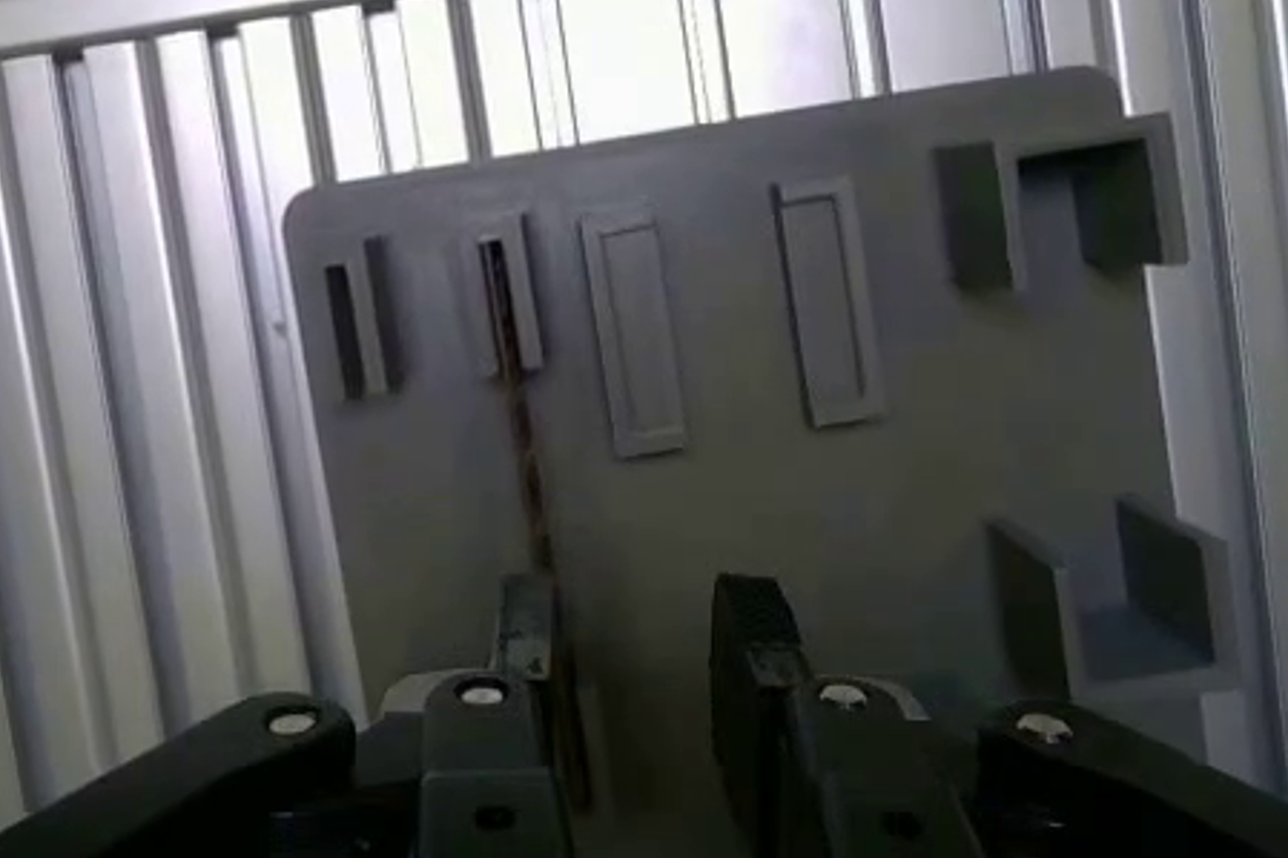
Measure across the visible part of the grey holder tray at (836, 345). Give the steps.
True span ≈ 20.5 cm
Edge pixels: (346, 577), (1162, 445)
Span in the image = sqrt((1162 - 346)^2 + (577 - 445)^2) = 827 px
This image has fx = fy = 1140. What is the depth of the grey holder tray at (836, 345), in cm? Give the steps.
Distance from the camera = focal length * true span / span in the image = 1140 * 20.5 / 827 = 28.3 cm
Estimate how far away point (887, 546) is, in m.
0.279
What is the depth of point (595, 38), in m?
0.282
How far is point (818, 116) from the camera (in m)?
0.274
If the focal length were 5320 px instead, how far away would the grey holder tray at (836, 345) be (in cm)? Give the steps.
Distance from the camera = focal length * true span / span in the image = 5320 * 20.5 / 827 = 131.9 cm
